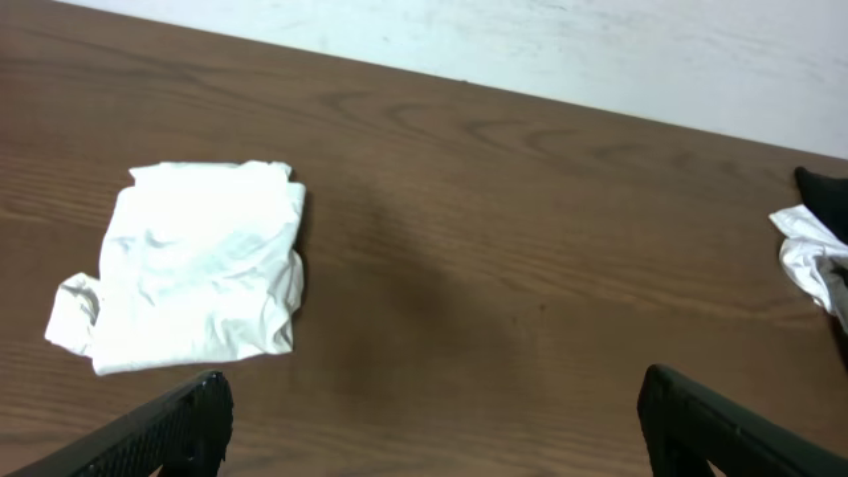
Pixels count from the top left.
### How much more must the gripper move forward for its fingers to be level with the white cloth located at [192, 300]?
21.8 centimeters

### Looking down from my wrist, is the white cloth located at [192, 300] off to my left? Yes or no?
yes

